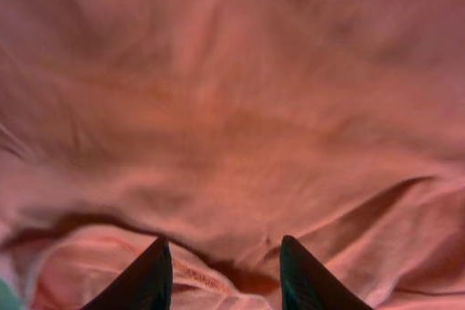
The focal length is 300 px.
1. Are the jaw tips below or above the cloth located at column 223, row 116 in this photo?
below
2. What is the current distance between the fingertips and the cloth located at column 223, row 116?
5.8 centimetres
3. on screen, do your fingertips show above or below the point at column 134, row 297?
above
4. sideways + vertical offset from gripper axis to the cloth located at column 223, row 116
0.1 centimetres left, then 2.8 centimetres up
